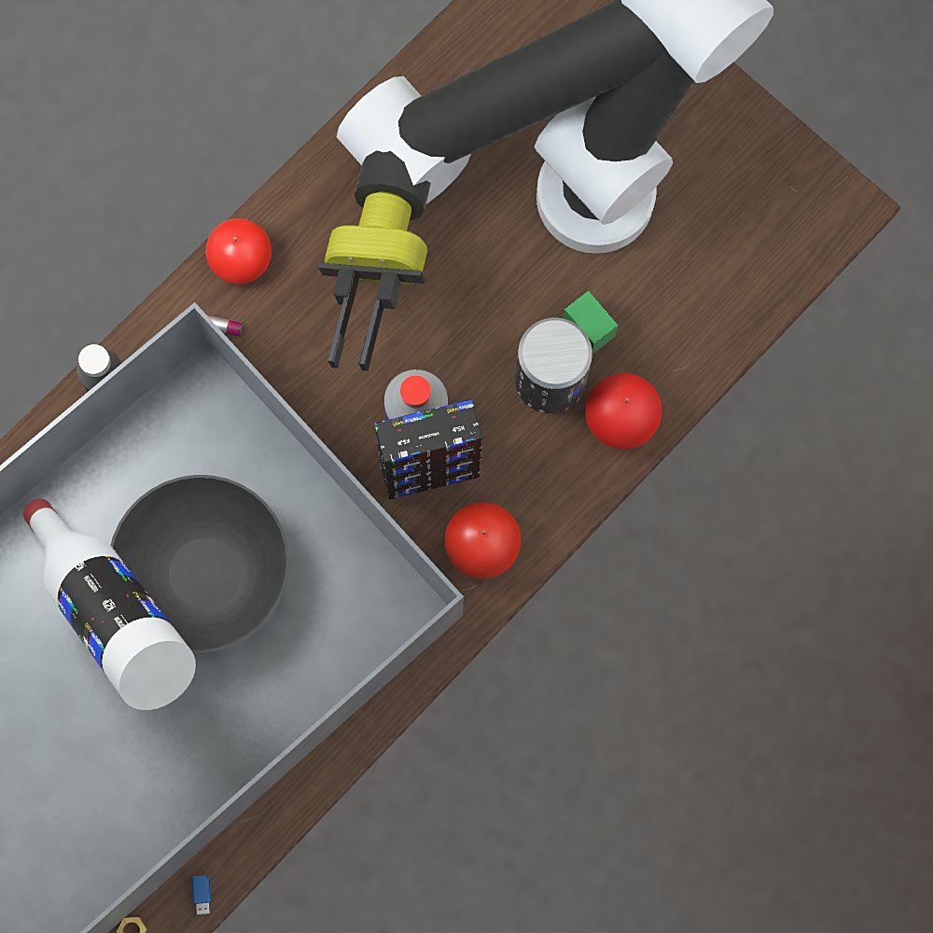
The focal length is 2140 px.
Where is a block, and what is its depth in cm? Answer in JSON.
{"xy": [591, 320], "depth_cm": 220.9}
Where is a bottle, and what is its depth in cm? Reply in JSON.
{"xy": [112, 613], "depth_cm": 198.1}
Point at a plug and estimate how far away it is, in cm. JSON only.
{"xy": [201, 894], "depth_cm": 210.7}
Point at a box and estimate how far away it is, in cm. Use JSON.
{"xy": [429, 449], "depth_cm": 204.5}
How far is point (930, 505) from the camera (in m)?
3.008
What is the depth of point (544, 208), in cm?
224.7
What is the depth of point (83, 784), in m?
2.138
